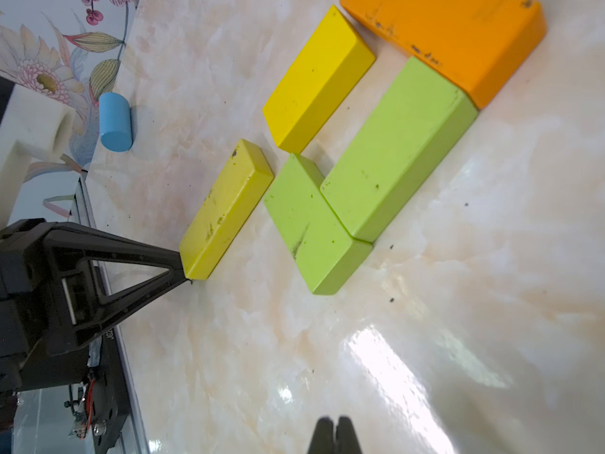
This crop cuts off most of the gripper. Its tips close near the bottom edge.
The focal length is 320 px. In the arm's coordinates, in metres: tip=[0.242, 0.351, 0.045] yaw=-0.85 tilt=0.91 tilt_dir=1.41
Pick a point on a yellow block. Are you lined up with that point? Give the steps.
Yellow block: at (245, 178)
Spot straight below the gripper: (401, 418)
Gap right in the image ≈ -0.086 m
Gap up in the image ≈ 0.108 m
Image right, in the arm's axes = (cos(yaw), sin(yaw)) = (cos(-0.85), sin(-0.85)) = (0.660, -0.751)
Image up, in the arm's axes = (-sin(yaw), cos(yaw)) = (0.751, 0.660)
Move = gap right × image right + gap up × image up = -0.086 × (0.660, -0.751) + 0.108 × (0.751, 0.660) = (0.024, 0.136) m
Goal = tip + move = (0.242, 0.351) + (0.024, 0.136) = (0.266, 0.487) m
Length of the move = √(0.024² + 0.136²) = 0.138 m
Lined up (within 0.02 m)? 0.138 ≥ 0.02, so no
